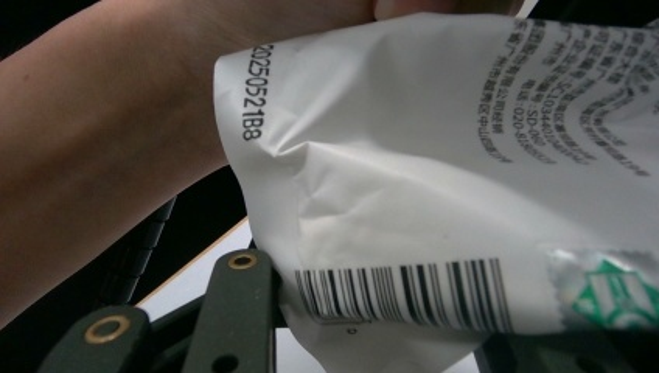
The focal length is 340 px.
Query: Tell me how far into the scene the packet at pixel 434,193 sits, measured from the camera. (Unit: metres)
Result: 0.064m
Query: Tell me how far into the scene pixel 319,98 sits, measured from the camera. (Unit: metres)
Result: 0.080m
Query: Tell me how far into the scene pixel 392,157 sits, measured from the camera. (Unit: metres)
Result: 0.072m
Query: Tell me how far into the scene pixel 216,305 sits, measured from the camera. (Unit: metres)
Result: 0.067m
